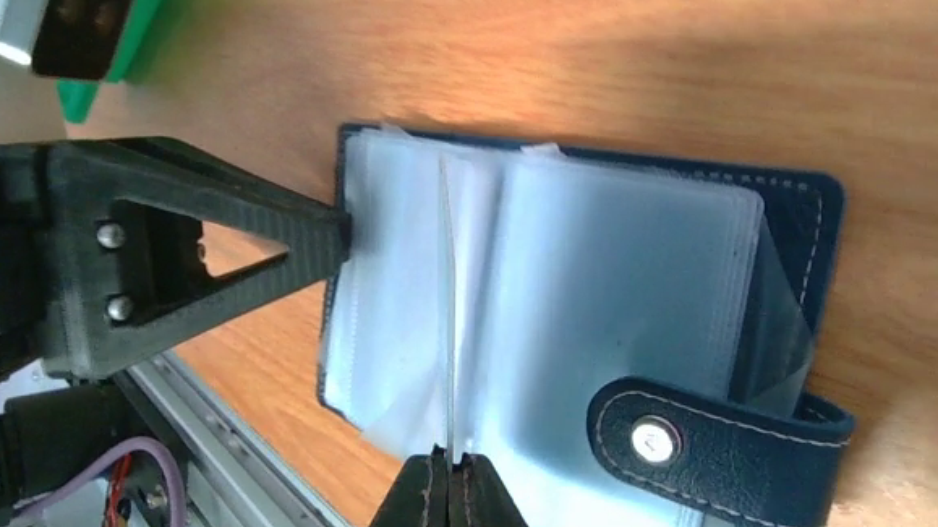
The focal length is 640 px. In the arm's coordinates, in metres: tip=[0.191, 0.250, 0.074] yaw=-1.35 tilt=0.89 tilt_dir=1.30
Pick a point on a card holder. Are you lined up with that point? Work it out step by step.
Card holder: pixel (802, 205)
Spot straight below the gripper: (599, 427)
Error right in the image ≈ 0.027 m
Error up in the image ≈ 0.042 m
Image right, in the arm's axes = (cos(yaw), sin(yaw)) = (cos(-1.35), sin(-1.35)) = (0.219, -0.976)
Image up, in the arm's axes = (-sin(yaw), cos(yaw)) = (0.976, 0.219)
Move = error right × image right + error up × image up = 0.027 × (0.219, -0.976) + 0.042 × (0.976, 0.219) = (0.047, -0.017) m
Goal = tip + move = (0.191, 0.250) + (0.047, -0.017) = (0.238, 0.233) m
Length of the move = √(0.047² + (-0.017)²) = 0.050 m
Lined up (within 0.02 m)? 0.050 ≥ 0.02, so no
